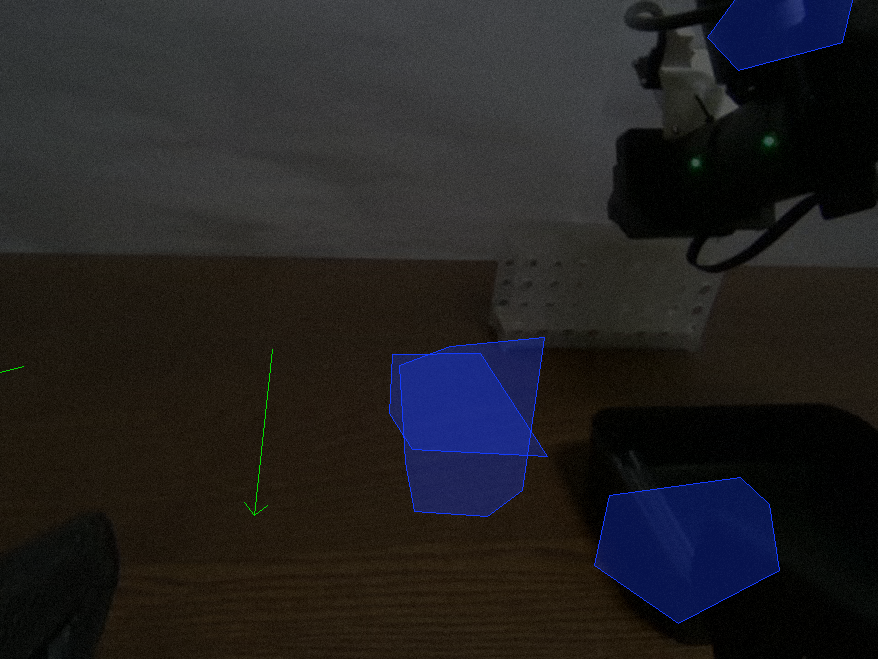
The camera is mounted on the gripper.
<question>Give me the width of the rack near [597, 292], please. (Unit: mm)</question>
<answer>102 millimeters</answer>
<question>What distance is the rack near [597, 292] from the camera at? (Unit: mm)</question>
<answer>475 millimeters</answer>
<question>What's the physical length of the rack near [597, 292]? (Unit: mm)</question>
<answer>187 millimeters</answer>
